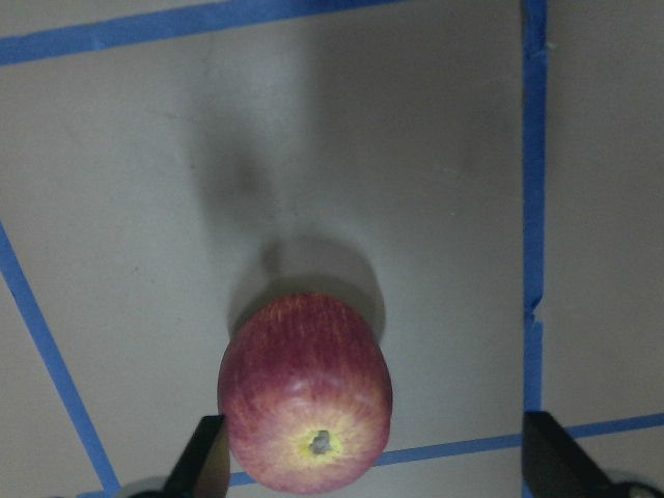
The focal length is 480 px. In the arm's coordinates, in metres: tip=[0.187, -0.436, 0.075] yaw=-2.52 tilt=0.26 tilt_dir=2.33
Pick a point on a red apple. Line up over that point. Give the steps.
Red apple: at (305, 393)
Spot straight below the gripper: (364, 371)
Error right in the image ≈ -0.023 m
Error up in the image ≈ -0.003 m
Image right, in the arm's axes = (cos(yaw), sin(yaw)) = (cos(-2.52), sin(-2.52)) = (-0.813, -0.582)
Image up, in the arm's axes = (-sin(yaw), cos(yaw)) = (0.582, -0.813)
Move = error right · image right + error up · image up = -0.023 · (-0.813, -0.582) + (-0.003) · (0.582, -0.813) = (0.017, 0.016) m
Target = tip + move = (0.187, -0.436) + (0.017, 0.016) = (0.204, -0.420) m
Length of the move = √(0.017² + 0.016²) = 0.023 m
Lined up to begin with (within 0.02 m)? 0.023 ≥ 0.02, so no
